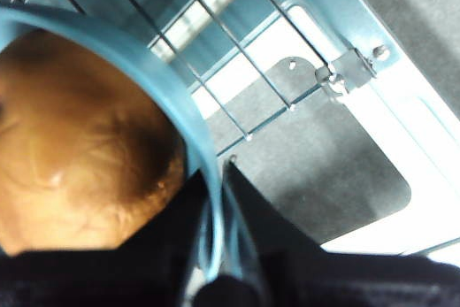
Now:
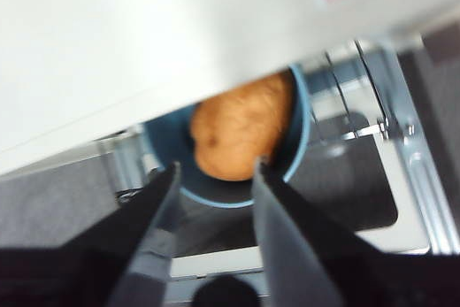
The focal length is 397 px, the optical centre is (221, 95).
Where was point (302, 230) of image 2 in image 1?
on the gripper
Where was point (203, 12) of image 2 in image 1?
out of view
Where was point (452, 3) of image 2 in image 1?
out of view
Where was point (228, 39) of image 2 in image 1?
out of view
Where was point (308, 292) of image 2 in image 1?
on the gripper
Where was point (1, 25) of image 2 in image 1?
out of view
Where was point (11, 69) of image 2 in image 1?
out of view
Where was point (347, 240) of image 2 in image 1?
on the gripper
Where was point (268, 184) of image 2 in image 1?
on the gripper
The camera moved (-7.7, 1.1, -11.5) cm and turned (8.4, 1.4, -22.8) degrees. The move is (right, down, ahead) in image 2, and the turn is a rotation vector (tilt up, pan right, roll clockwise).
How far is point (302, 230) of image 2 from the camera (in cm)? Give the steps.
Match in image 1: it moves with the camera, so can't triangulate
Estimated depth ≈ 8.8 cm
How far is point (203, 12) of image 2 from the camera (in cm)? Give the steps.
Match in image 1: out of view, so can't triangulate
Estimated depth ≈ 17.2 cm
